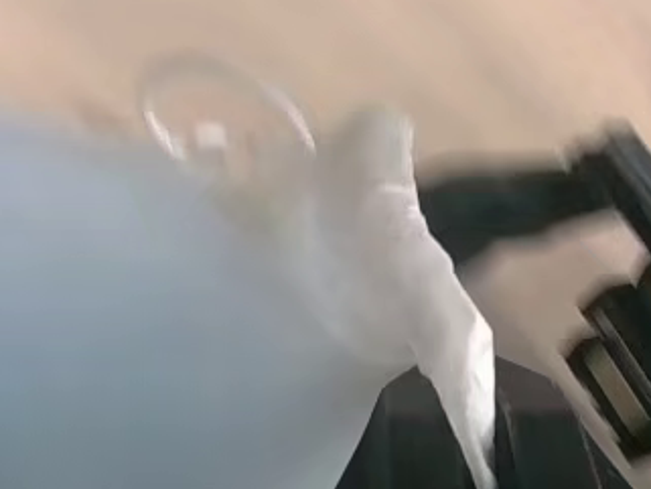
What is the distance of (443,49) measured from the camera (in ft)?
1.180

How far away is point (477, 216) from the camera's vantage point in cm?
20.3

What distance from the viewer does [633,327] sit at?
0.198 meters

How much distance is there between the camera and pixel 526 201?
8.11 inches

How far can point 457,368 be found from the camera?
0.246 feet

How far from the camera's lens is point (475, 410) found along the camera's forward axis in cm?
7.2

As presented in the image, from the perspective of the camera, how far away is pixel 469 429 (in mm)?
70

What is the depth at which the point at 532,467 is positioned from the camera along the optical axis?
2.59 inches

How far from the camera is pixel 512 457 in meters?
0.067
